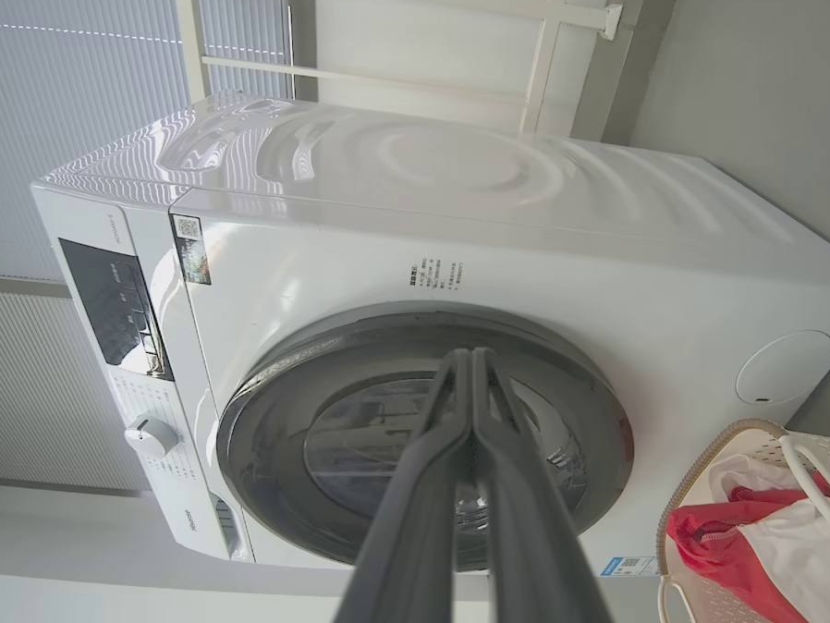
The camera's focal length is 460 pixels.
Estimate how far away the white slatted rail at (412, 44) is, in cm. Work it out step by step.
Actual size ≈ 87.4 cm
Endpoints: (182, 44), (555, 44)
Size in pixels = 555 − 182 = 373 px
Distance from the camera = focal length × actual size ÷ size in pixels = 460 × 87.4 ÷ 373 = 107.8 cm
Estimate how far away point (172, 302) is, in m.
0.441
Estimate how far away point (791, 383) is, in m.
0.511
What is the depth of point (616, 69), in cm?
106.3
